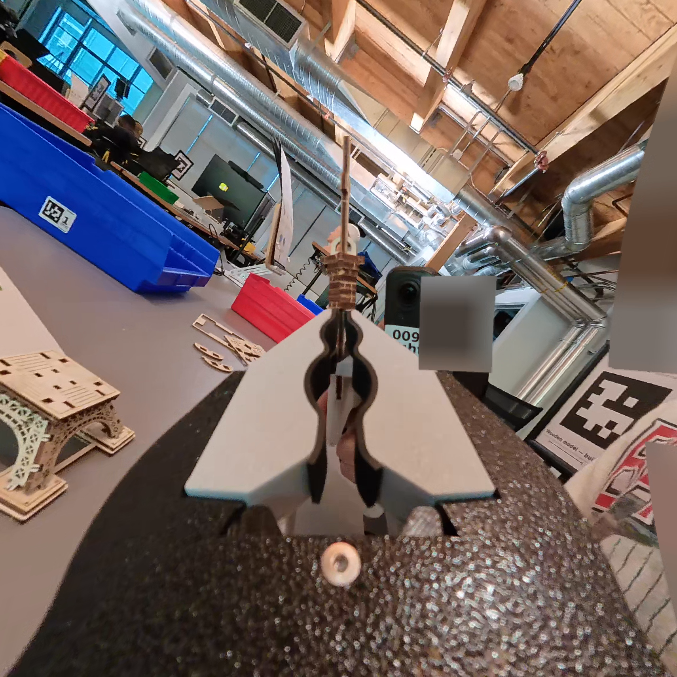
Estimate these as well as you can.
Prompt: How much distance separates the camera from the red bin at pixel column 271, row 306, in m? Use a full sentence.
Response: From the lens, the red bin at pixel column 271, row 306 is about 0.787m away.

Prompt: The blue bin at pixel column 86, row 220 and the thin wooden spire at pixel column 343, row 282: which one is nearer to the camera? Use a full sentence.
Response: Comparing the blue bin at pixel column 86, row 220 with the thin wooden spire at pixel column 343, row 282, the nearer to the camera is the thin wooden spire.

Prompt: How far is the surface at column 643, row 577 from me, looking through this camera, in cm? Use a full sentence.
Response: The camera sees the surface at column 643, row 577 at a depth of 21.4cm.

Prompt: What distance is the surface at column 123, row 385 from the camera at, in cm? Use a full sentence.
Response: Looking through the camera, the surface at column 123, row 385 is about 26.8cm away.

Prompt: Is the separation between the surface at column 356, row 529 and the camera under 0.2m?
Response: No

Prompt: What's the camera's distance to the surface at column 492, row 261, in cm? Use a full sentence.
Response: The distance from the camera to the surface at column 492, row 261 is 417.2cm.

